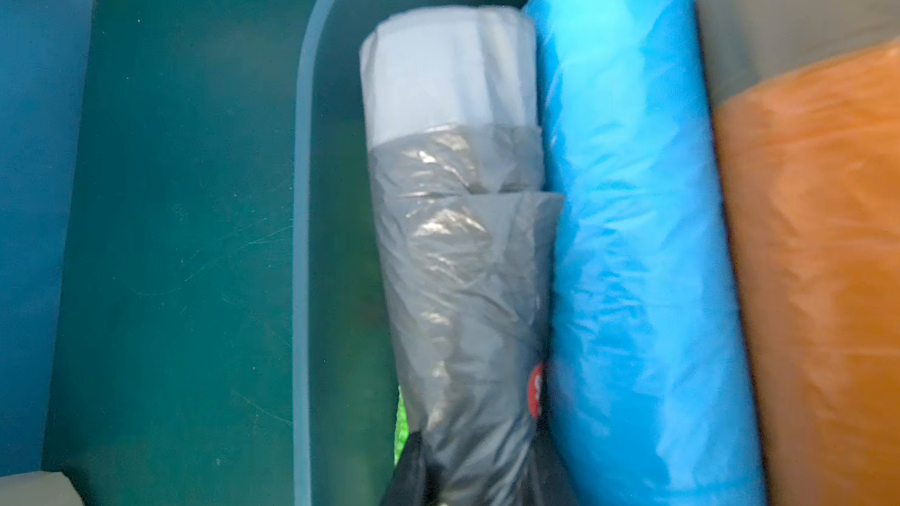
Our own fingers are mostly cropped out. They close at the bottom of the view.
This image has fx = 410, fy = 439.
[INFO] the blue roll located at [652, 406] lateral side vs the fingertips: Right.
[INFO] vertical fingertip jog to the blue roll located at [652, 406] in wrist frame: Up: 3 cm.
